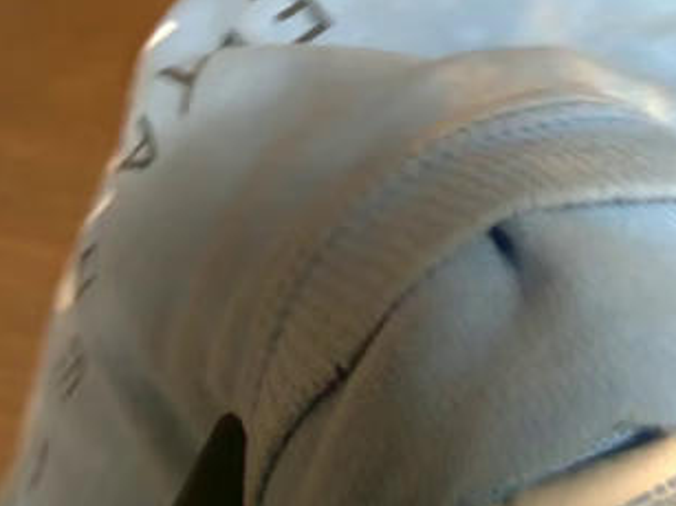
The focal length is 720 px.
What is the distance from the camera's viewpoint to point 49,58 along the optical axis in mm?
334

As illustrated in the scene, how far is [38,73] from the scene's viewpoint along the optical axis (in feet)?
1.09

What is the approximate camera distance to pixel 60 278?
310 millimetres

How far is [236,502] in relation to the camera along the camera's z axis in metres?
0.07

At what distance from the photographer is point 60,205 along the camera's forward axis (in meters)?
0.32

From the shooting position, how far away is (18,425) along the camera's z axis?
0.30 m

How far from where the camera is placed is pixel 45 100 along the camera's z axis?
1.082 feet

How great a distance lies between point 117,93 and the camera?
1.062 feet

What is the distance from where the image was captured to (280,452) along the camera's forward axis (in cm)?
7.3
